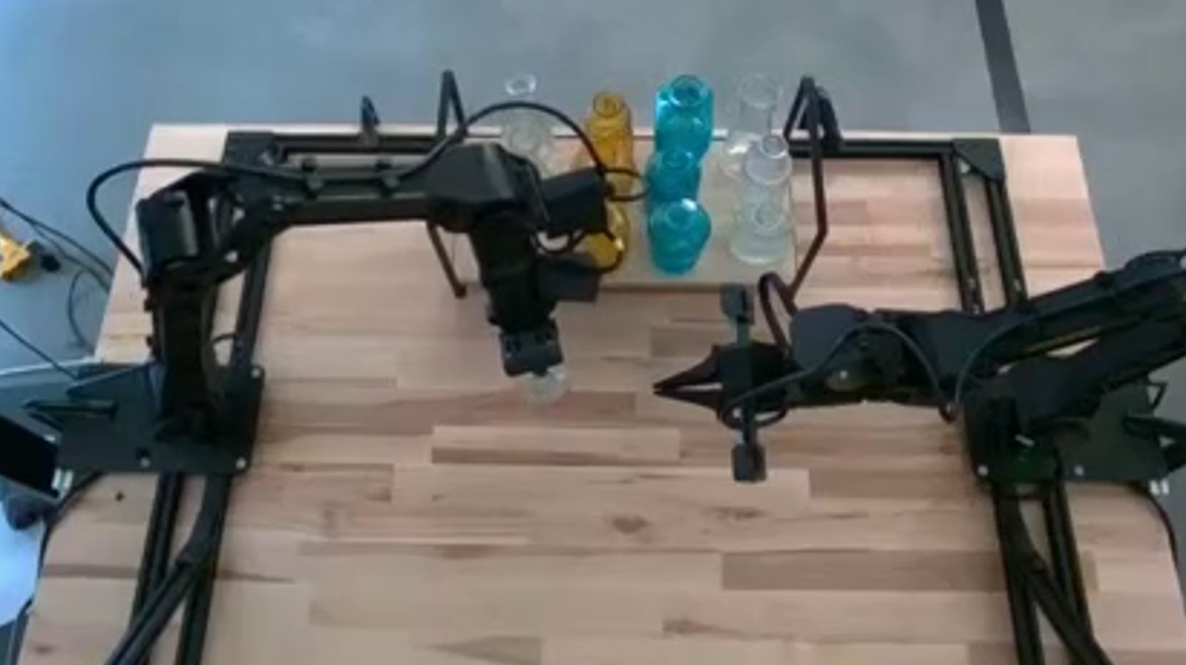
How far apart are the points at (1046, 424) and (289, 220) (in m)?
0.73
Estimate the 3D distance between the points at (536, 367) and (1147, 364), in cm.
53.8
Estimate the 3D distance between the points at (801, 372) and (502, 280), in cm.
29.0
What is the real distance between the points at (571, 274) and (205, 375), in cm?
37.2
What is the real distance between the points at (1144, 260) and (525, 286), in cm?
51.9
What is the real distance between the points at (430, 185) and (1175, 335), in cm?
63.1
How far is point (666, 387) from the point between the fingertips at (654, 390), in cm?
1.6
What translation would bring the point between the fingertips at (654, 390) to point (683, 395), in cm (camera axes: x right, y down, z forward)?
2.6, 0.3, -2.2
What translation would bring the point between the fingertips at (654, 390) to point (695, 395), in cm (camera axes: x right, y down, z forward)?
3.6, 0.2, -2.9
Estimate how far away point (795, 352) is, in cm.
81.7
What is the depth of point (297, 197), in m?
0.71
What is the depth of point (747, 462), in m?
0.81
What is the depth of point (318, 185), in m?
0.72
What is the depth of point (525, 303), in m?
0.89
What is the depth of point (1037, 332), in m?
0.73
